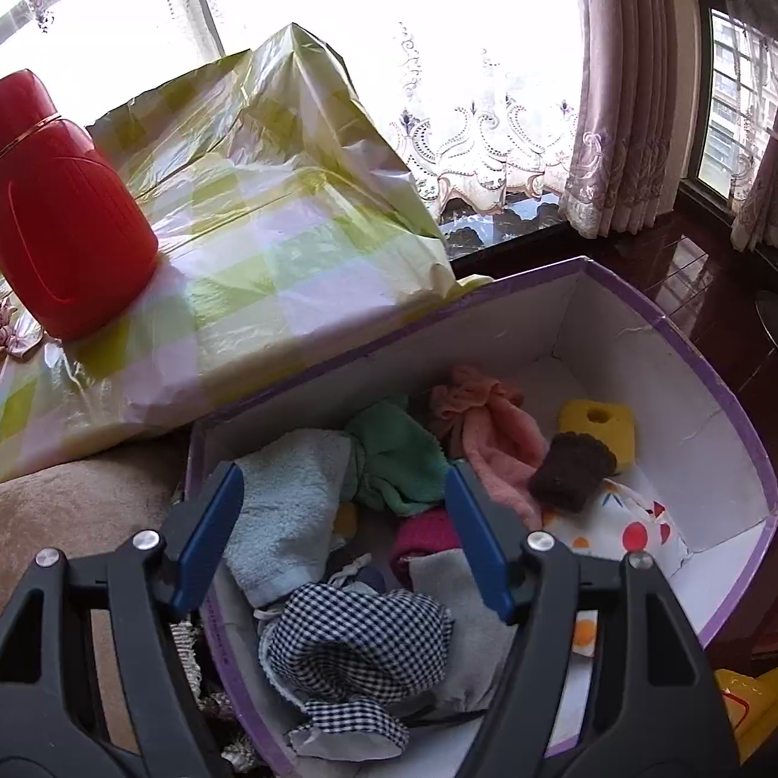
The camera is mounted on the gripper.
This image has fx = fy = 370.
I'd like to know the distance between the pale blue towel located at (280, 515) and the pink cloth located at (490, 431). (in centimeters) 14.5 cm.
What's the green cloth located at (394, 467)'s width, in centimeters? 5.6 cm.
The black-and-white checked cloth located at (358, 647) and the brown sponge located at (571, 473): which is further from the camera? The brown sponge.
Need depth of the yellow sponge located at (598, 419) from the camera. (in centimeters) 23.9 cm.
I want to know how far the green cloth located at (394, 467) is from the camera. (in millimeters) 232 mm.
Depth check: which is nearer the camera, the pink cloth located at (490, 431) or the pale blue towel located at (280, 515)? The pale blue towel.
